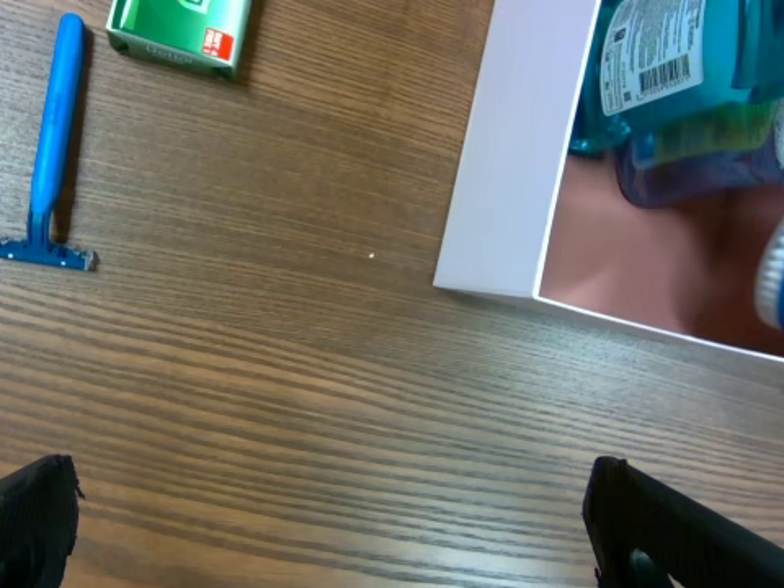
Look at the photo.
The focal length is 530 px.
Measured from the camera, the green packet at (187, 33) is 23.2 cm away.
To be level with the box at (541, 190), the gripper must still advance 14.3 cm.
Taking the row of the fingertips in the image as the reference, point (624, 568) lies below it.
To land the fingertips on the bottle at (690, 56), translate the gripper 15.0 cm to the right, 6.5 cm up and 17.1 cm forward.
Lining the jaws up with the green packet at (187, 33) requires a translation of 6.4 cm to the left and 7.3 cm up.
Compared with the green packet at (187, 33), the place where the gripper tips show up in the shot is lower.
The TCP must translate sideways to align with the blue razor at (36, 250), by 13.4 cm to the left.
